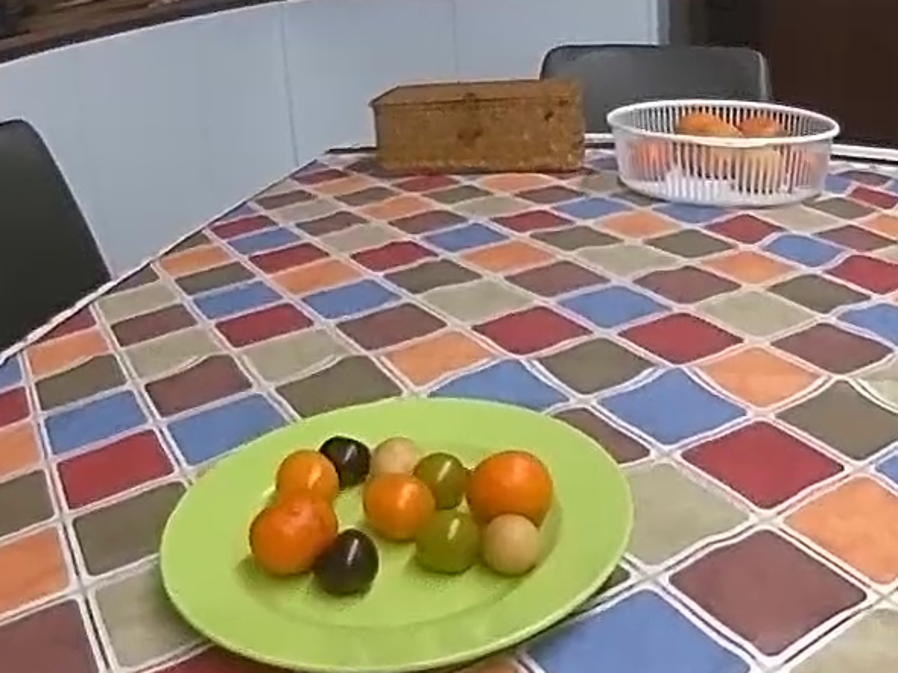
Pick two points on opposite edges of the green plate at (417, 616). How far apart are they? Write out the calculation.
Real size ~ 21.6 cm
Edge pixels: (164, 580), (628, 493)
Size in the image = sqrt((628 - 164)**2 + (580 - 493)**2) = 472 px
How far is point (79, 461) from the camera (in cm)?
53.3
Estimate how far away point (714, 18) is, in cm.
225.7
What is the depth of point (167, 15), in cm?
159.1
